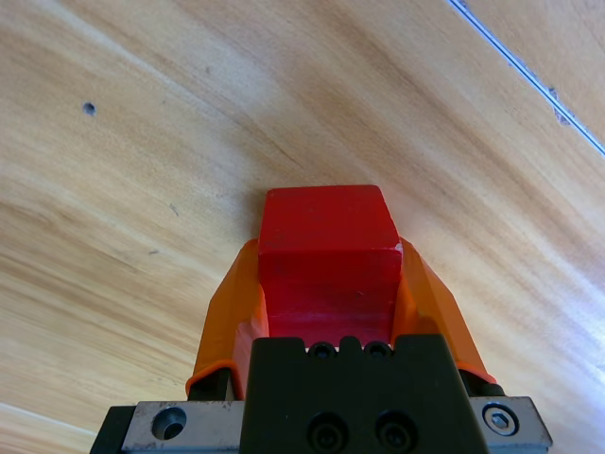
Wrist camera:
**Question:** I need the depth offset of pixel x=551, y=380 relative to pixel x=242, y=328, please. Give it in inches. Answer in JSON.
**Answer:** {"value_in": 3.9}

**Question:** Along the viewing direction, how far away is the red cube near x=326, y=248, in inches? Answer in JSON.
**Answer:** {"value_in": 4.1}

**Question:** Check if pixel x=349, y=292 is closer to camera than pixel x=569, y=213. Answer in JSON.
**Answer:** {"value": true}

